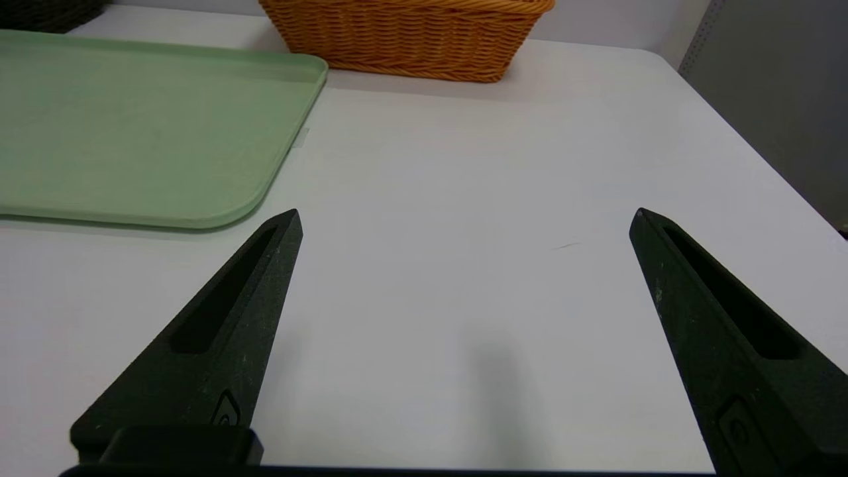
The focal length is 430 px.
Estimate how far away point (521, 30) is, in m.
0.402
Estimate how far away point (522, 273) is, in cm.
25.6
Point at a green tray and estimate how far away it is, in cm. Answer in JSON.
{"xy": [138, 126], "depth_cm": 33.9}
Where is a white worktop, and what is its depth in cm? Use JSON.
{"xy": [464, 152], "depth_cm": 35.0}
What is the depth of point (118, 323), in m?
0.211
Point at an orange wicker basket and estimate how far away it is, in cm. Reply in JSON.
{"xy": [410, 40], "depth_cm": 42.1}
